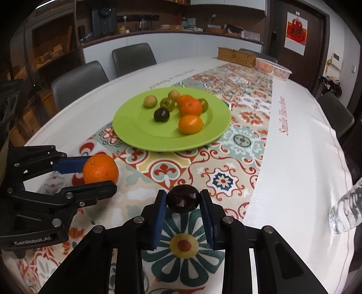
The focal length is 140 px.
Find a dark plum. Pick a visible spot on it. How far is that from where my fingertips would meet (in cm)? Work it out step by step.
Where the fingertips would meet: pixel (184, 194), depth: about 12.9 cm
Dark plum: pixel (182, 198), depth: about 11.4 cm
Ahead = object depth - fingertip depth = 11.4 - 12.9 = -1.5 cm
Right of the fingertips: about -0.1 cm
Down from the fingertips: about 0.0 cm
Total distance = sqrt(ahead^2 + right^2 + down^2) = sqrt((-1.5)^2 + (-0.1)^2 + 0.0^2) = 1.5 cm
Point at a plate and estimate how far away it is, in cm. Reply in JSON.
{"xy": [140, 133], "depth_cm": 21.3}
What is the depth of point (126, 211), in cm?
14.2
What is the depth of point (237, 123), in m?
0.252
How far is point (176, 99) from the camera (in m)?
0.287
